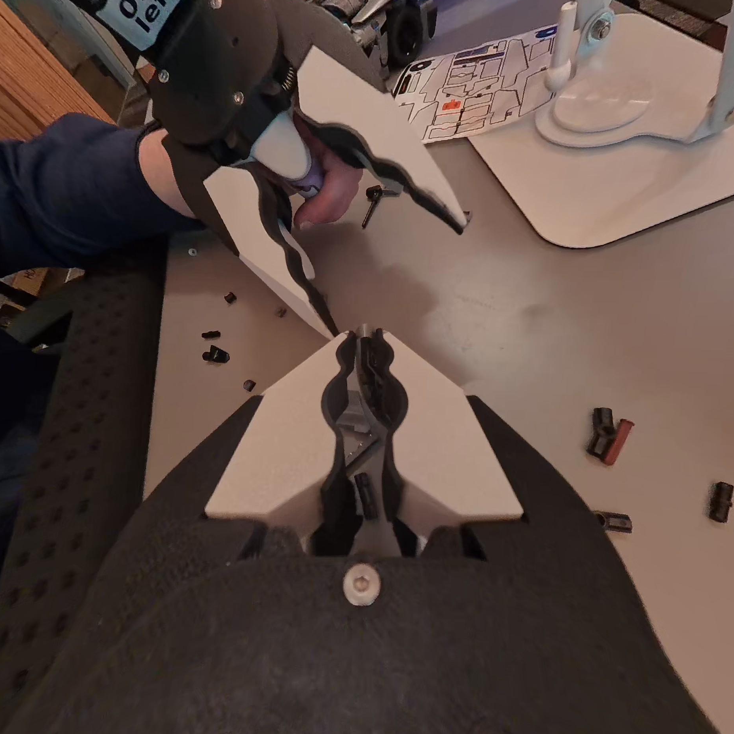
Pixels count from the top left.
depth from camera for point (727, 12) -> It's about 0.244 m away.
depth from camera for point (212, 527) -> It's about 0.061 m away.
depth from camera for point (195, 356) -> It's about 0.274 m away.
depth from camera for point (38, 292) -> It's about 1.779 m away.
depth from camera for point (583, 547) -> It's about 0.059 m away.
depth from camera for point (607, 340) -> It's about 0.177 m away.
